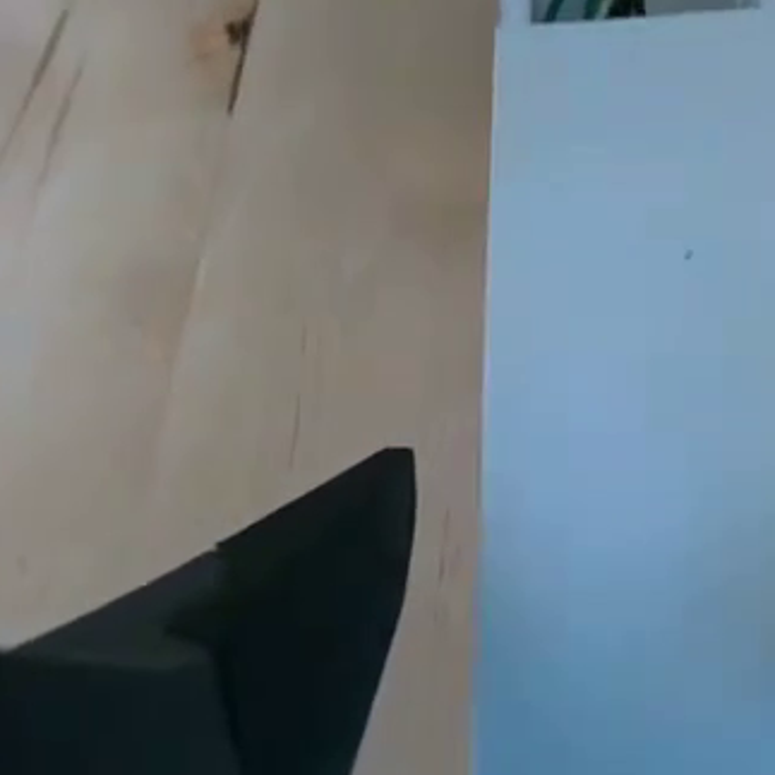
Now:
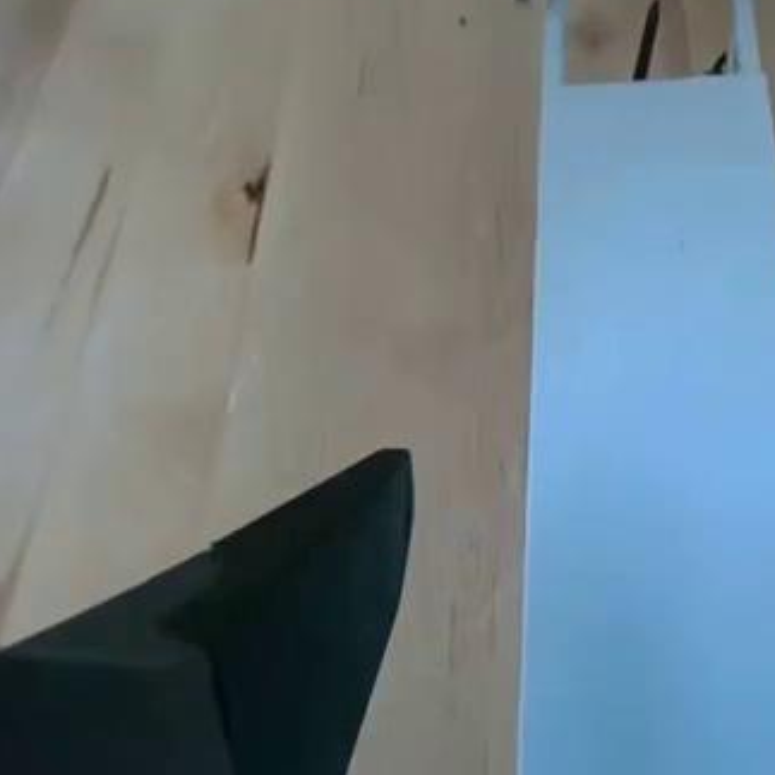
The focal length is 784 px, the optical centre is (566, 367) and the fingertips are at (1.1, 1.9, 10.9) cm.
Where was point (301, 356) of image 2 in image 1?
[284, 223]
